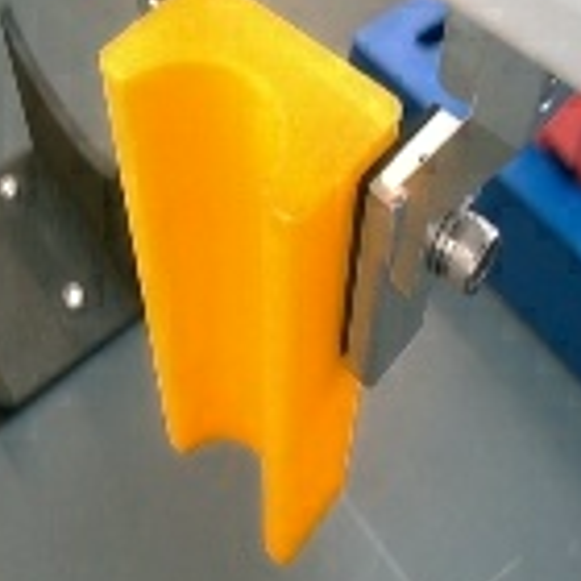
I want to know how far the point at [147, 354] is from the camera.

323mm

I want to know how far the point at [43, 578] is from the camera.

263mm

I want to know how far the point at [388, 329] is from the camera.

126mm

